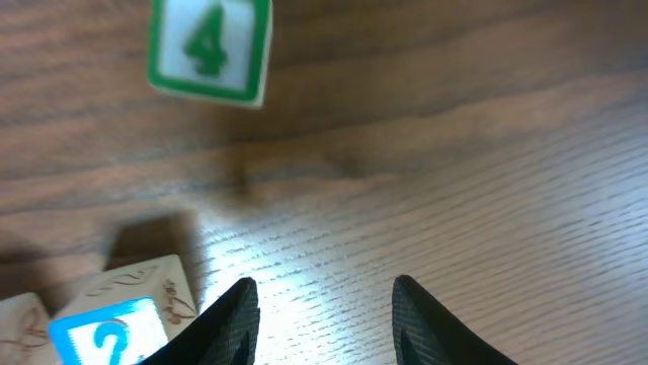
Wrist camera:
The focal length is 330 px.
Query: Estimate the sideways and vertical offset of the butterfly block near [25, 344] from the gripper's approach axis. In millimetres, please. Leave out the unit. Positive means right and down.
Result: [-100, 25]
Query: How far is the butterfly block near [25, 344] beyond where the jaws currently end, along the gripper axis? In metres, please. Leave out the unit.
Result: 0.005
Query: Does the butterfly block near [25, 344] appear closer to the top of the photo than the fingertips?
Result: no
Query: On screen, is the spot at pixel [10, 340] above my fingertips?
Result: no
